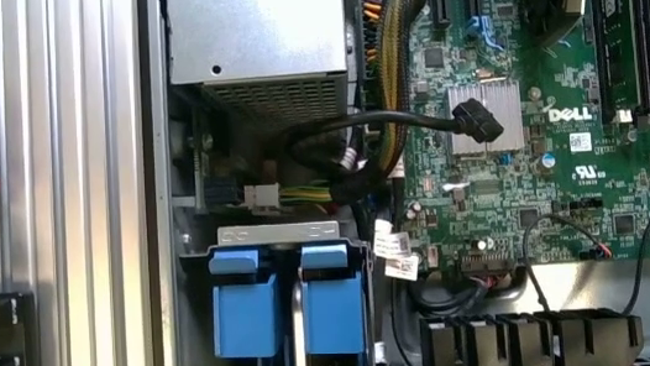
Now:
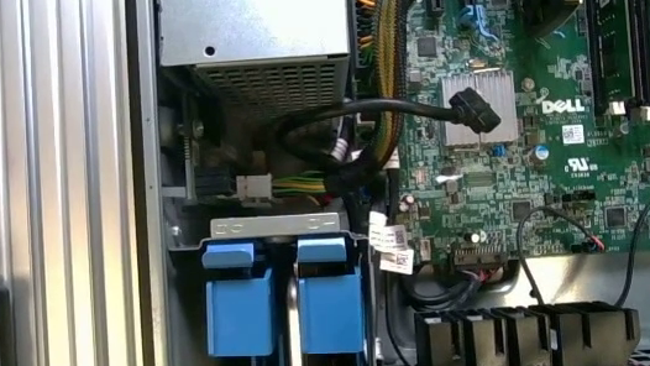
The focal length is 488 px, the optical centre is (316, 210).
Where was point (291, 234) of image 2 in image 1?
[294, 241]
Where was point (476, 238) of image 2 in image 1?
[483, 244]
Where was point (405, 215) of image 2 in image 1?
[413, 223]
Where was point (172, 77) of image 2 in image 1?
[182, 94]
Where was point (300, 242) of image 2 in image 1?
[304, 249]
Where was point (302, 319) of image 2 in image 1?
[305, 321]
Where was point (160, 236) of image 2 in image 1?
[169, 244]
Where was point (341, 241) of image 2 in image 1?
[343, 248]
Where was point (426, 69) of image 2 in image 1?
[433, 80]
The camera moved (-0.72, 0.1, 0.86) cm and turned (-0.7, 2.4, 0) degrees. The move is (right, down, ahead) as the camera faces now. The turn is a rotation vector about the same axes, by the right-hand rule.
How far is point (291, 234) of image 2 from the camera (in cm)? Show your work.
Same point in image 1: (294, 241)
Lens distortion: small
Corrected for the turn = (294, 241) rotated by (0.7, -2.4, 0) degrees = (273, 235)
Parallax in x = 273 - 291 = -18 px
Pixels from centre = 273 - 316 = -43 px
Depth = (focal length * move right - pixels from centre * move ahead) / parallax = (488 * (-0.72) - (-43) * 0.86) / (-18) = (-351.36 - (-36.98)) / (-18) = -314.38 / (-18) = 17.5 cm
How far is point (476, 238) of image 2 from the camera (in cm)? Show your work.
Same point in image 1: (483, 244)
Lens distortion: small
Corrected for the turn = (483, 244) rotated by (0.7, -2.4, 0) degrees = (460, 238)
Parallax in x = 460 - 476 = -16 px
Pixels from centre = 460 - 316 = 144 px
Depth = (focal length * move right - pixels from centre * move ahead) / parallax = (488 * (-0.72) - 144 * 0.86) / (-16) = (-351.36 - 123.84) / (-16) = -475.2 / (-16) = 29.7 cm
